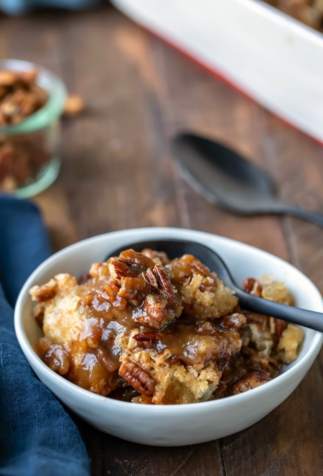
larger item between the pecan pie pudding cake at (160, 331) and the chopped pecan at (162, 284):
the pecan pie pudding cake
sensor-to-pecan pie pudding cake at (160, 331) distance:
36 centimeters
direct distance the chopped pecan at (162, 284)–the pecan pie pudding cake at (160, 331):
2 centimeters
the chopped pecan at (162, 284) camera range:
36 centimeters
